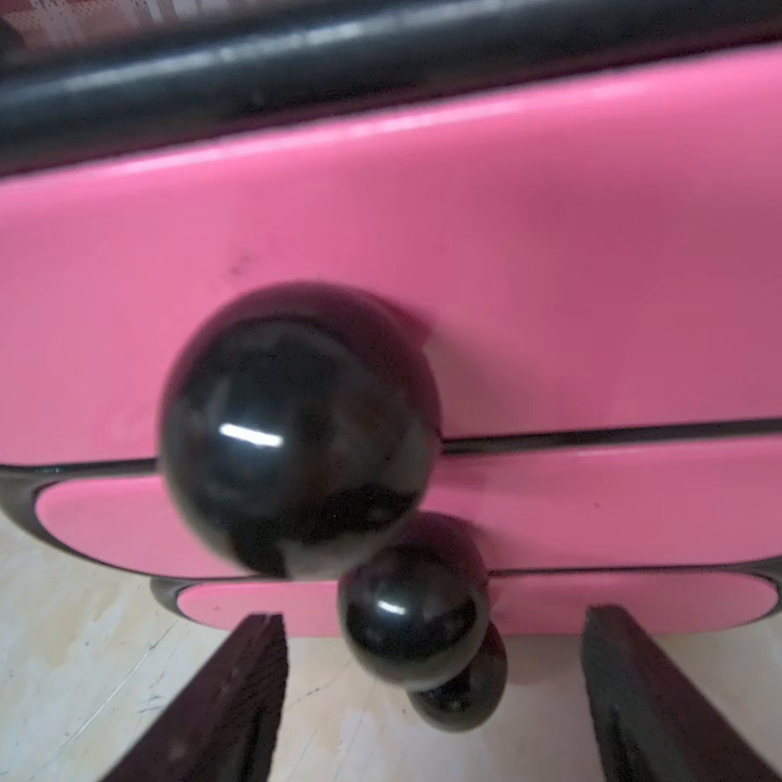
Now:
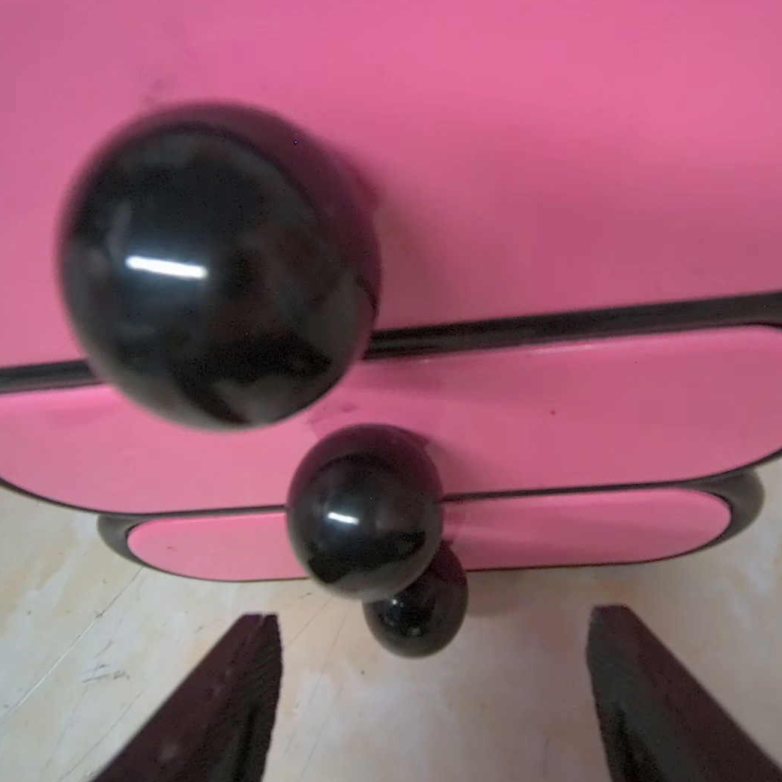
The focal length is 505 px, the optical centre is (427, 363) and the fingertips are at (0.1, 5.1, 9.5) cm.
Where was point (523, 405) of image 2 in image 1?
[568, 498]
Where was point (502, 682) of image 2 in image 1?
[542, 726]
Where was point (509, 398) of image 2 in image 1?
[554, 492]
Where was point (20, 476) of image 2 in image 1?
[86, 545]
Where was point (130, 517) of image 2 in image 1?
[181, 580]
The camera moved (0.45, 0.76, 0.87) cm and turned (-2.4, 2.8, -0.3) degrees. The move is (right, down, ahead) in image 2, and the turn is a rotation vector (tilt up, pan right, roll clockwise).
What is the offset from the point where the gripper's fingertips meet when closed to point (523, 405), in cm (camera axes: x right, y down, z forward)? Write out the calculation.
Same point in image 1: (568, 498)
Lens distortion: small, but non-square pixels can throw off triangulation
Estimated depth ≈ 8.6 cm
Right of the camera = (x − centre x) × depth / focal length = (523 − 427) × 8.6 / 505 = 1.6 cm
Down from the camera = (y − centre y) × depth / focal length = (405 − 363) × 8.6 / 505 = 0.7 cm
From the fingertips = (right, down, depth) − fingertips = (1.6, 0.7, 8.6) − (0.1, 5.1, 9.5) = (1.5, -4.4, -0.9) cm
Would the fingertips close on that exact spot? no
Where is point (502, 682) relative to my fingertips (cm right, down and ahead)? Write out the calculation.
Same point in image 1: (542, 726)
Lens distortion: small
Without the rotation = (542, 726) rotated by (2.4, -2.8, 0.3) degrees = (512, 692)
Shift in x = 512 − 502 = 10 px
Pixels from centre = 512 − 427 = 85 px
Depth = (focal length × move right − pixels from centre × move ahead) / shift = (505 × 0.45 − 85 × 0.87) / 10 = (227.25 − 73.95) / 10 = 153.3 / 10 = 15.3 cm
Right of the camera ≈ 2.3 cm
Down from the camera ≈ 9.1 cm
From the fingertips = (right, down, depth) − fingertips = (2.3, 9.1, 15.3) − (0.1, 5.1, 9.5) = (2.2, 4.0, 5.8) cm
Would the fingertips close on that exact spot? no
